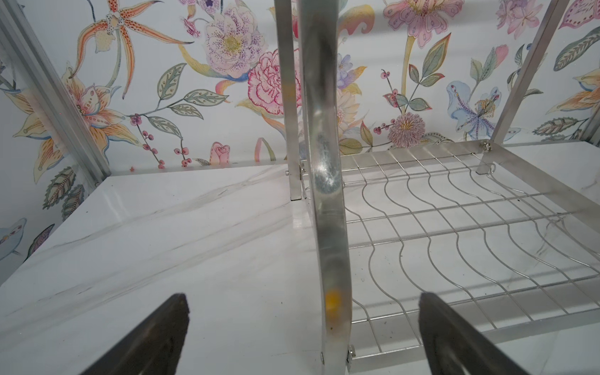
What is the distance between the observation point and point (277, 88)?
49.2 cm

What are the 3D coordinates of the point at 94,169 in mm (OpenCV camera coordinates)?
(-456, -39, 536)

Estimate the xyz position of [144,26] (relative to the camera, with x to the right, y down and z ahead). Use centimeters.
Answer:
(-27.9, -27.2, 41.8)

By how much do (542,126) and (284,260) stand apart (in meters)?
0.71

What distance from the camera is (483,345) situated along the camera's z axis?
0.07 metres

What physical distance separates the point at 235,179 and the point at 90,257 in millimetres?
248

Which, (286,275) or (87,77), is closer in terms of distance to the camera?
(286,275)

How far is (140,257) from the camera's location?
360 millimetres

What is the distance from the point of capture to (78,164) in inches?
20.67

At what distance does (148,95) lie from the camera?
48.6 cm

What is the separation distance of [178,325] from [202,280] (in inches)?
10.17

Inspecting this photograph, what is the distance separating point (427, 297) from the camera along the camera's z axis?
9.3cm

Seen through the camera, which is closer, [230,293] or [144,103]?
[230,293]

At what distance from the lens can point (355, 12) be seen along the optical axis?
1.399 ft

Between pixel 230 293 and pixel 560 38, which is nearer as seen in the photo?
pixel 230 293

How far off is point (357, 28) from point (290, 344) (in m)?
0.49

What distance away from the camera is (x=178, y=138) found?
0.54 m
